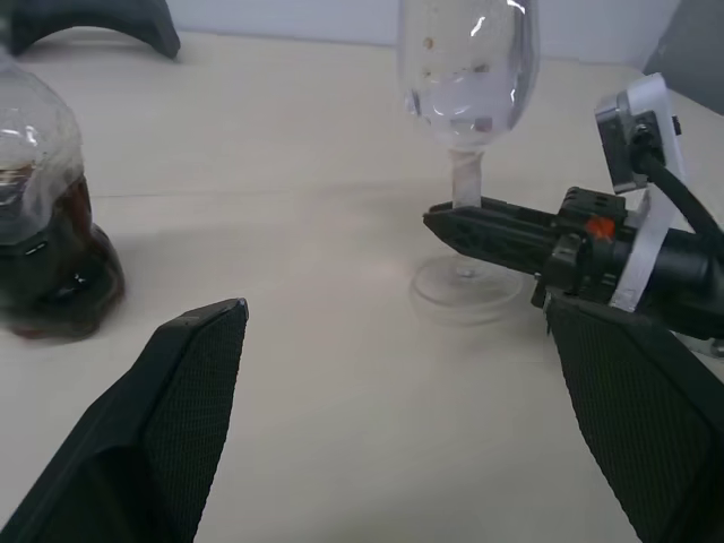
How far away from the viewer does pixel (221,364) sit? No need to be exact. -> approx. 9 centimetres
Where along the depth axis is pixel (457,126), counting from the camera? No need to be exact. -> approx. 23 centimetres
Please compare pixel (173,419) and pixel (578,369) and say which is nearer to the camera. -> pixel (173,419)
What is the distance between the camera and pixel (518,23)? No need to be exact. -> approx. 20 centimetres
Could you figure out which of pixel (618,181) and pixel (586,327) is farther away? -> pixel (618,181)
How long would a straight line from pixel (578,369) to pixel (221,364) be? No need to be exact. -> approx. 7 centimetres
